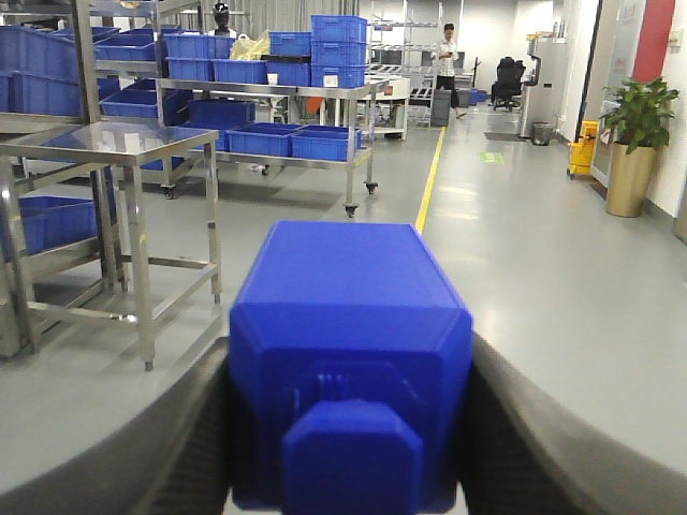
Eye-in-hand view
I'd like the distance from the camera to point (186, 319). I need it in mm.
Roughly 2243 mm from the viewpoint.
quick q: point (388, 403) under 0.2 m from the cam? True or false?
true
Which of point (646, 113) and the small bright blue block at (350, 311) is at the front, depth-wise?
The small bright blue block at (350, 311) is closer to the camera.
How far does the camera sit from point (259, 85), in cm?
That's 361.1 cm.
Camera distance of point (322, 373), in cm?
8.9 cm or so.
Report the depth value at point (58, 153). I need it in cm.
About 167.2 cm from the camera.
